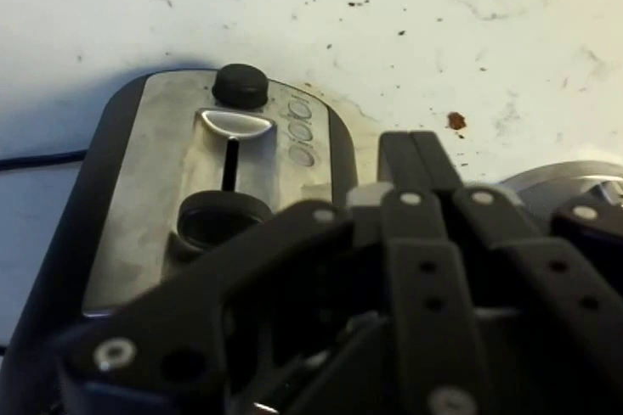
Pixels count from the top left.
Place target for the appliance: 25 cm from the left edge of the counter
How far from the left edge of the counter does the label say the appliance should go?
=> The label says it should go 25 cm from the left edge.
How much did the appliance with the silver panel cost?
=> Can't tell from the photo
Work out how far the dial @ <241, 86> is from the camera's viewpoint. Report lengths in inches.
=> approx. 12.4 in
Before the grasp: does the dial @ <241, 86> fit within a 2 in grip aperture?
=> yes
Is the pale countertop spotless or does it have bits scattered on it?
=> Bits scattered on it
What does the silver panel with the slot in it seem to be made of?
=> Metal
